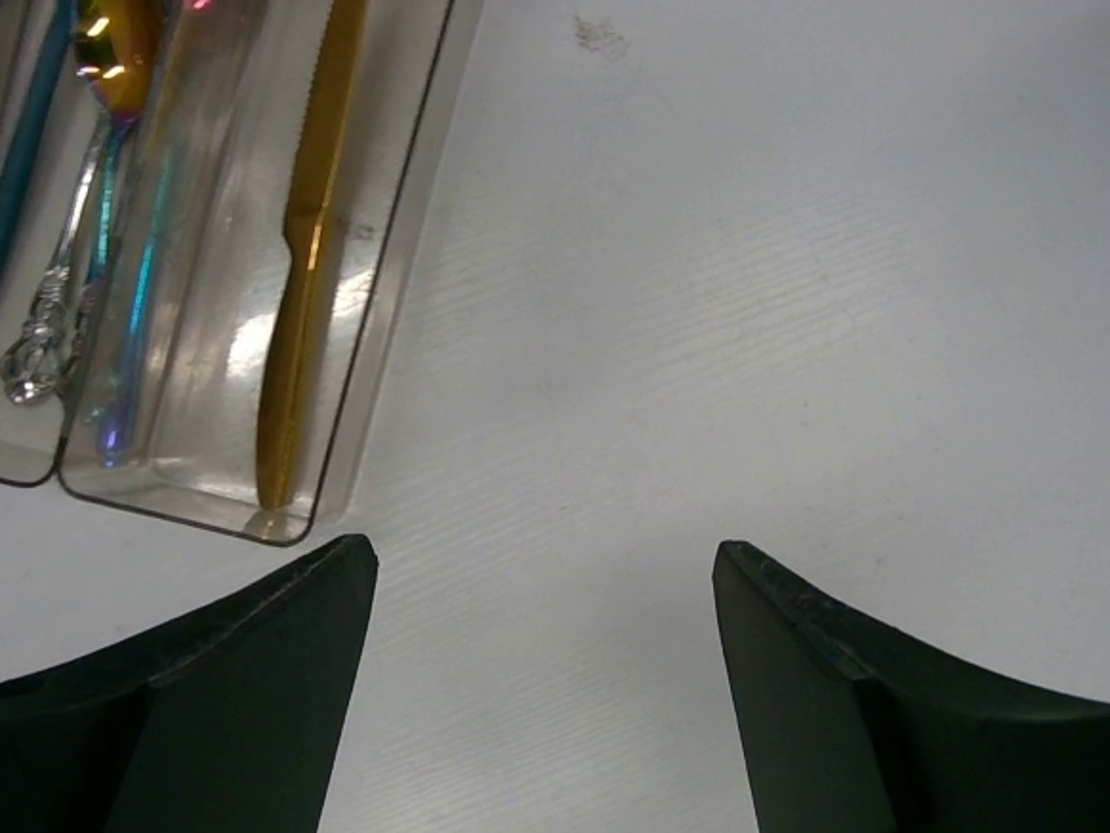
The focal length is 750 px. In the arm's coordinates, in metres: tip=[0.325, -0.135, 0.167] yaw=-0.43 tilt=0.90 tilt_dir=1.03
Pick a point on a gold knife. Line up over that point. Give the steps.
Gold knife: at (308, 223)
Spot straight below the gripper: (508, 515)
Offset right in the image ~ -0.074 m
Offset up in the image ~ 0.107 m
Image right, in the arm's axes = (cos(yaw), sin(yaw)) = (cos(-0.43), sin(-0.43)) = (0.909, -0.417)
Image up, in the arm's axes = (-sin(yaw), cos(yaw)) = (0.417, 0.909)
Move = offset right * image right + offset up * image up = -0.074 * (0.909, -0.417) + 0.107 * (0.417, 0.909) = (-0.023, 0.128) m
New position = tip + move = (0.325, -0.135) + (-0.023, 0.128) = (0.302, -0.007) m
Length of the move = sqrt((-0.023)**2 + 0.128**2) = 0.130 m
Lined up already (within 0.02 m)? 0.130 >= 0.02, so no
